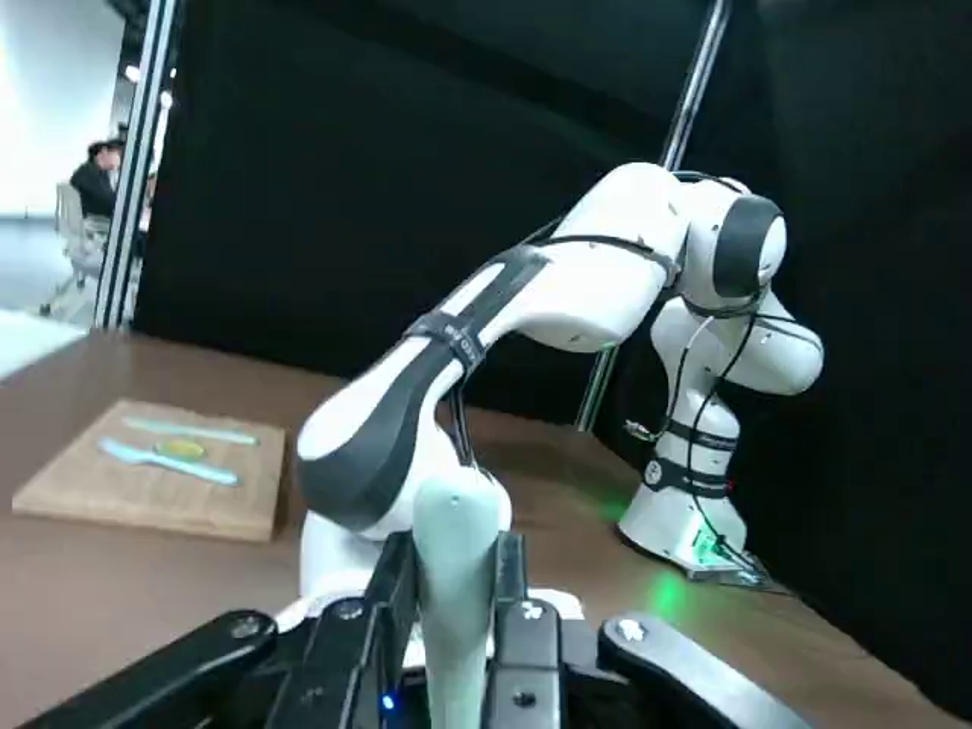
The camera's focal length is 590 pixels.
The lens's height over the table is 35.1 centimetres.
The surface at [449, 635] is 25.7 centimetres above the table.
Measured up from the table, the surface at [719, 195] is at 47.9 centimetres.
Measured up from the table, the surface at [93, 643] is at 0.0 centimetres.
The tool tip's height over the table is 27.3 centimetres.
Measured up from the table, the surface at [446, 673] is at 24.5 centimetres.
